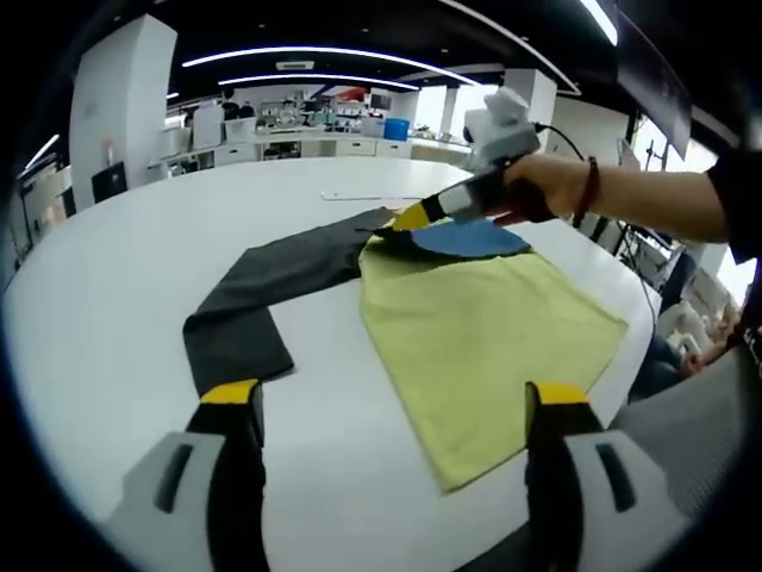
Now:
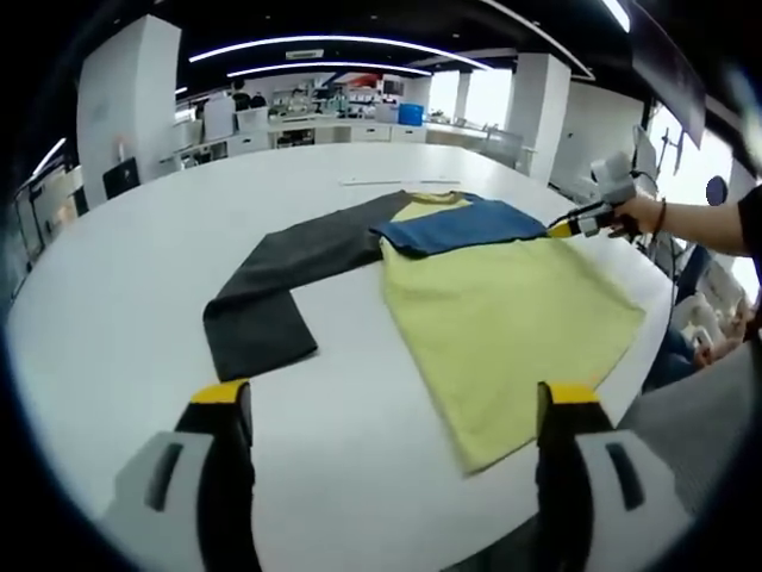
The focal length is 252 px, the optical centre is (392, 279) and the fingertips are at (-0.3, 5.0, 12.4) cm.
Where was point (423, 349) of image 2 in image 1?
[399, 369]
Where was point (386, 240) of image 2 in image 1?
[364, 257]
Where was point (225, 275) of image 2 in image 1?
[206, 290]
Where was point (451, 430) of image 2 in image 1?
[427, 449]
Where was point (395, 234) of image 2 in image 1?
[374, 251]
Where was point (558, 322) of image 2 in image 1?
[537, 338]
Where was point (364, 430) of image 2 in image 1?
[341, 448]
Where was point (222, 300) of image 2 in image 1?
[202, 315]
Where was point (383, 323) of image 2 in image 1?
[360, 342]
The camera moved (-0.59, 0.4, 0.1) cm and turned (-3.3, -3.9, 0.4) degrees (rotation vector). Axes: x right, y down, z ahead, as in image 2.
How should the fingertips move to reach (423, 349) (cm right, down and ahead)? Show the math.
Same point in image 1: (399, 369)
Lens distortion: small
Without the rotation = (399, 369) rotated by (3.3, 3.9, -0.4) degrees = (417, 353)
Shift in x = 417 − 423 = -6 px, too small to triangulate
Estimated depth ≈ 19.8 cm
Right of the camera ≈ 2.5 cm
Down from the camera ≈ 5.7 cm
From the fingertips = (right, down, depth) − fingertips = (2.5, 5.7, 19.8) − (-0.3, 5.0, 12.4) = (2.8, 0.7, 7.4) cm
Is that point where the fingertips would close? no
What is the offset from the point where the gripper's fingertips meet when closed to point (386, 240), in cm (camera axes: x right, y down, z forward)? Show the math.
Same point in image 1: (364, 257)
Lens distortion: small
Without the rotation = (364, 257) rotated by (3.3, 3.9, -0.4) degrees = (381, 243)
Shift in x = 381 − 386 = -5 px, too small to triangulate
Estimated depth ≈ 31.2 cm
Right of the camera ≈ -0.7 cm
Down from the camera ≈ -5.0 cm
From the fingertips = (right, down, depth) − fingertips = (-0.7, -5.0, 31.2) − (-0.3, 5.0, 12.4) = (-0.4, -10.0, 18.8) cm
Is that point where the fingertips would close? no
